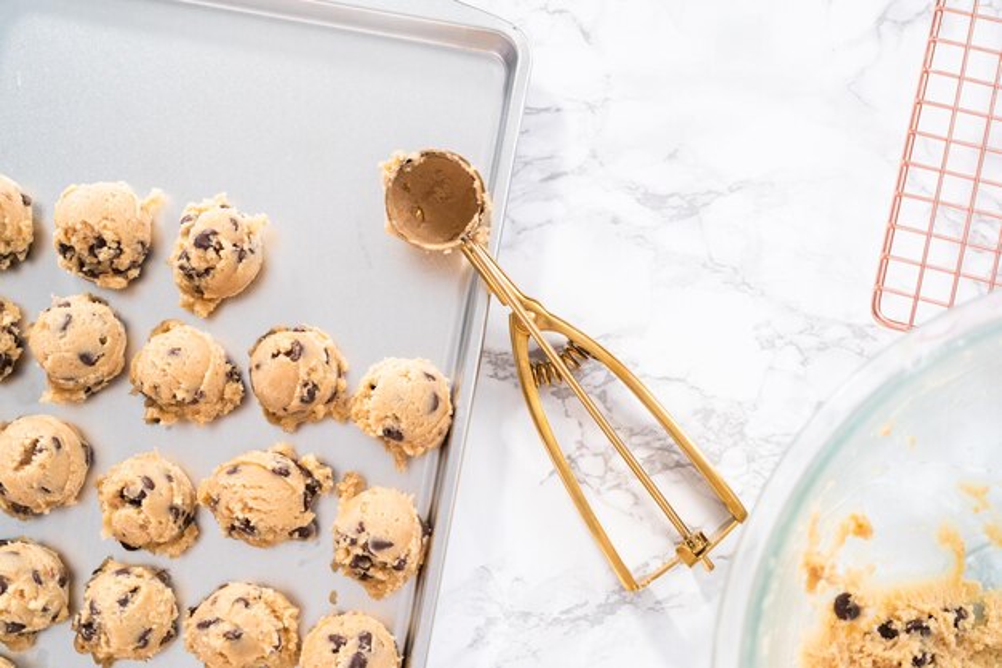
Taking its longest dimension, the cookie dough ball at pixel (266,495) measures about 0.049 m.
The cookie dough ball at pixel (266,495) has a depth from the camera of 0.608 m.
